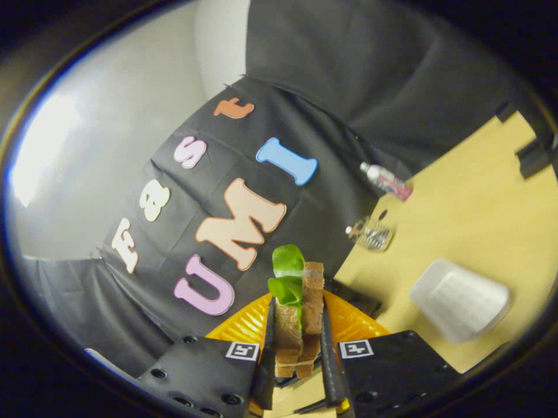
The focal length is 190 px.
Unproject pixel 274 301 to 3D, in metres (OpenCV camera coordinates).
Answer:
(-0.004, 0.066, 0.106)

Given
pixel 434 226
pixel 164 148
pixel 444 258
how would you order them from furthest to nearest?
pixel 164 148
pixel 434 226
pixel 444 258

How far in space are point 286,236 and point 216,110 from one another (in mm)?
1027

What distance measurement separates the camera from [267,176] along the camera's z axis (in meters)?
0.86

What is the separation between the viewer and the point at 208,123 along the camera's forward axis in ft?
3.37

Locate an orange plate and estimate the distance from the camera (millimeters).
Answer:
[239, 328], 82 millimeters

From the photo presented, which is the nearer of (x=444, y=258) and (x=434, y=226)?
(x=444, y=258)

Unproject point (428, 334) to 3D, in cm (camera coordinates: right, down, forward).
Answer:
(21.5, 21.3, 15.0)

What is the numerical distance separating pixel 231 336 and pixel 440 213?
19.29 inches

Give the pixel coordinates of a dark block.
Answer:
[533, 157]

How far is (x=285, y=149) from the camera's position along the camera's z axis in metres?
0.90

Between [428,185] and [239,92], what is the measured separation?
131.0 cm

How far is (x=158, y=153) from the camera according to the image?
3.383 ft

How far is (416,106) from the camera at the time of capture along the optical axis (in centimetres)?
54.7

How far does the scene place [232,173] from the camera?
0.89 metres

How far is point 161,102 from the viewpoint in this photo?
4.434ft

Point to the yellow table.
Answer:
(475, 215)

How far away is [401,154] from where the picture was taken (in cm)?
83.8

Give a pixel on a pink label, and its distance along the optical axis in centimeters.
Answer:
(387, 181), 51.2 centimeters

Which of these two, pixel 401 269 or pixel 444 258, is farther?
pixel 401 269

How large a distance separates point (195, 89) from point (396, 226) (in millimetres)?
2108
